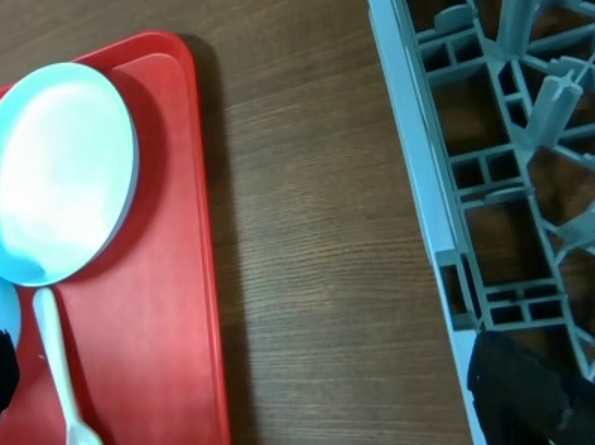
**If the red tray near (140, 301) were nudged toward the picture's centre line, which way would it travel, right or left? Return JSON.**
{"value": "right"}

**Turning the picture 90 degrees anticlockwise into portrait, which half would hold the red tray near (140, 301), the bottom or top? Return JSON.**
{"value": "bottom"}

